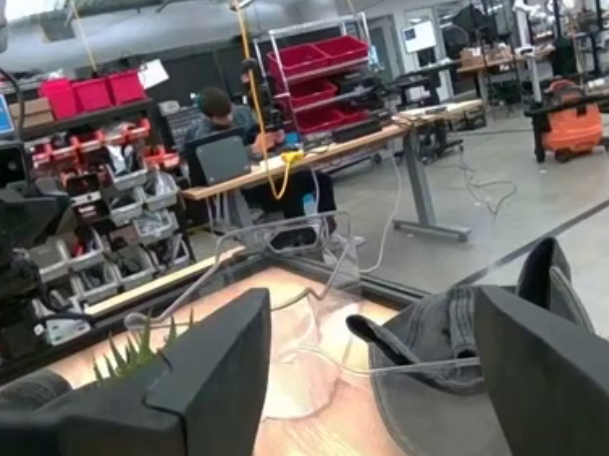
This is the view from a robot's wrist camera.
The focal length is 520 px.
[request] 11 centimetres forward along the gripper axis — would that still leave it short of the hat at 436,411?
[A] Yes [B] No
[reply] A
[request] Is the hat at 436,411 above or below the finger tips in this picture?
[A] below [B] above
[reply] A
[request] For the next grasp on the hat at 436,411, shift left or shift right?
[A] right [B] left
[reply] A
